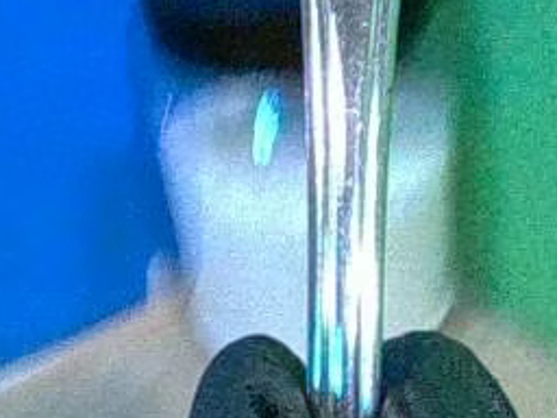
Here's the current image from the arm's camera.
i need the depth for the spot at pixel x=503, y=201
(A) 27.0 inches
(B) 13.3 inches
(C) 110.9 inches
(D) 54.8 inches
(B) 13.3 inches
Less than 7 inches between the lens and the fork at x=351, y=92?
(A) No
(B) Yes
(B) Yes
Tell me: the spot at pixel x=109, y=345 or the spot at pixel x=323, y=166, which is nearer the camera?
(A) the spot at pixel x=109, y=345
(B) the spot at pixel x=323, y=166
(B) the spot at pixel x=323, y=166
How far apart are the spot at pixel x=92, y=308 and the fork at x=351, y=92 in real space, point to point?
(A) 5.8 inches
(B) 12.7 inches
(B) 12.7 inches
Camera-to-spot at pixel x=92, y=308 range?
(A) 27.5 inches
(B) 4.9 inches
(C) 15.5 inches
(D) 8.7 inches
(C) 15.5 inches
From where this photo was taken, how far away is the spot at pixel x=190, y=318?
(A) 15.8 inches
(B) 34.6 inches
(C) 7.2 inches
(A) 15.8 inches
